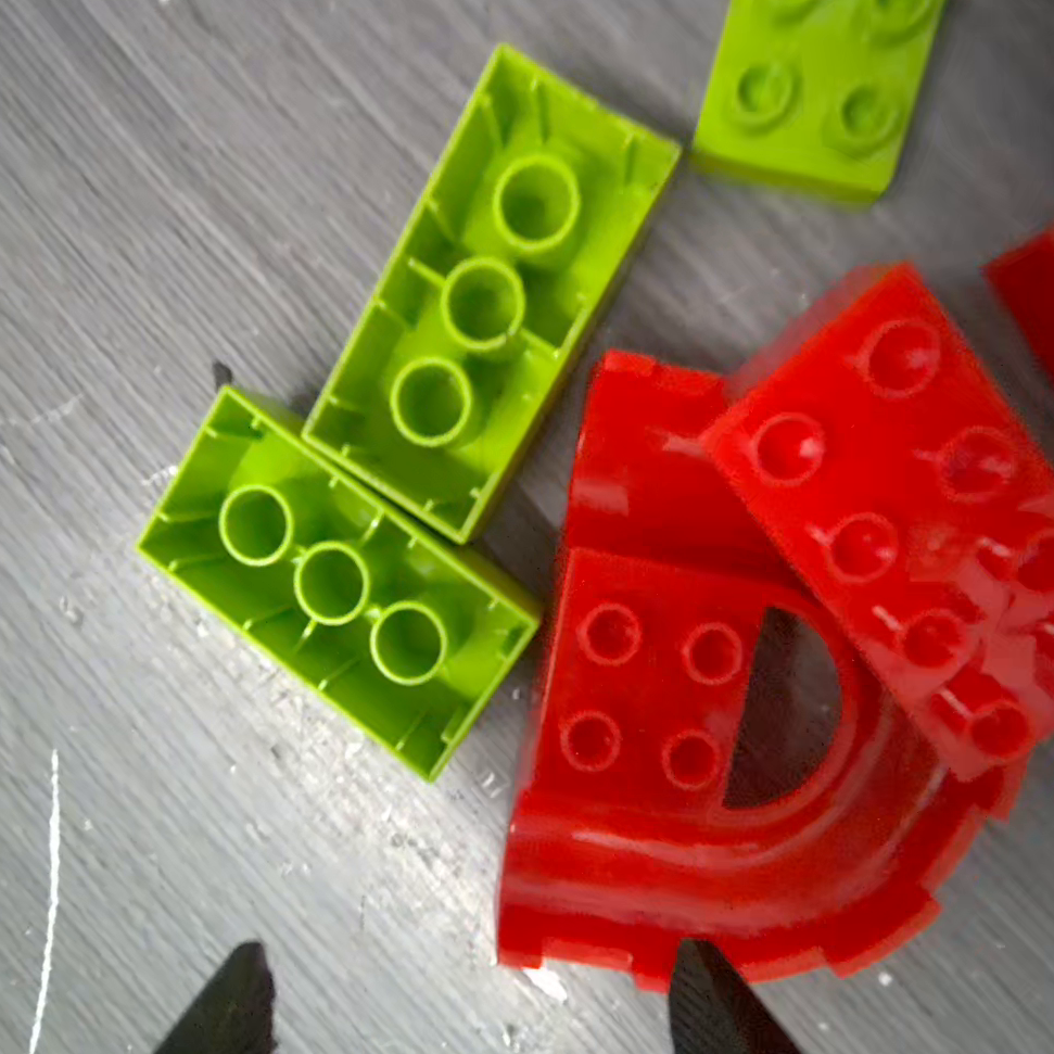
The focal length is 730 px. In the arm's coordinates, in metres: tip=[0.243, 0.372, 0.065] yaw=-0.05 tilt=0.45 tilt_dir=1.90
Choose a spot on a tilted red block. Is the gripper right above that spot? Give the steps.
Tilted red block: at (937, 511)
Going straight down, the gripper lands at: (511, 854)
Gap right in the picture ≈ 0.059 m
Gap up in the picture ≈ 0.055 m
Picture right, in the arm's axes = (cos(yaw), sin(yaw)) = (cos(-0.05), sin(-0.05)) = (0.999, -0.050)
Picture up, in the arm's axes = (-sin(yaw), cos(yaw)) = (0.050, 0.999)
Move = gap right * picture right + gap up * picture up = 0.059 * (0.999, -0.050) + 0.055 * (0.050, 0.999) = (0.062, 0.052) m
Goal = tip + move = (0.243, 0.372) + (0.062, 0.052) = (0.305, 0.424) m
Length of the move = sqrt(0.062^2 + 0.052^2) = 0.081 m
Lined up (within 0.02 m)? 0.081 >= 0.02, so no
